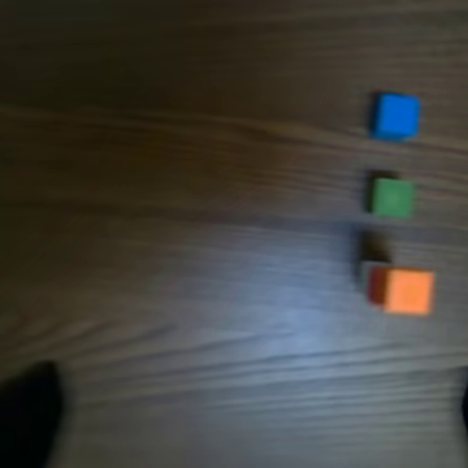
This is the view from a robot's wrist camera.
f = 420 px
- Between saying the orange cube seen at (410, 285) is on the photo's right and saying it is on the photo's left, which is the mistake, the second or the first?
= the second
- If a waterline drawn on the image rose steadily from its bottom edge, which of the blue cube seen at (398, 108) or the orange cube seen at (410, 285) would it reach first?
= the orange cube
